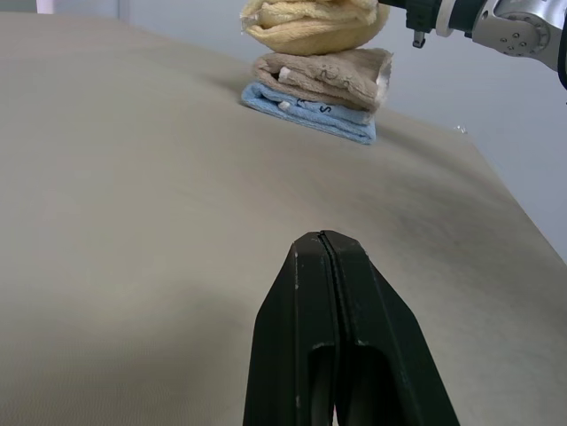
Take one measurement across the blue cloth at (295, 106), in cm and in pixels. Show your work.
Real size: about 15.6 cm
Edge pixels: (243, 91), (375, 131)
Size in pixels = sqrt((375 - 243)^2 + (131 - 91)^2) = 138 px
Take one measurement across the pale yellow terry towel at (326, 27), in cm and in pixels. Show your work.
Real size: about 15.0 cm
Edge pixels: (243, 27), (382, 27)
Size in pixels = 382 - 243 = 139 px
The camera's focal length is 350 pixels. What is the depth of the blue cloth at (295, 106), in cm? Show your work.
Depth = focal length * real size / size in pixels = 350 * 15.6 / 138 = 39.6 cm
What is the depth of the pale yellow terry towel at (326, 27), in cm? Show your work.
Depth = focal length * real size / size in pixels = 350 * 15.0 / 139 = 37.8 cm
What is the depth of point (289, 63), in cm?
36.5
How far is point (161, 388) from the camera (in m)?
0.110
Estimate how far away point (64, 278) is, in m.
0.136
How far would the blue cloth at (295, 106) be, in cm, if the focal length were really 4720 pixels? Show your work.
Depth = focal length * real size / size in pixels = 4720 * 15.6 / 138 = 533.6 cm
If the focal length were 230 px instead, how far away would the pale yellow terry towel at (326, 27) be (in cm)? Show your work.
Depth = focal length * real size / size in pixels = 230 * 15.0 / 139 = 24.8 cm
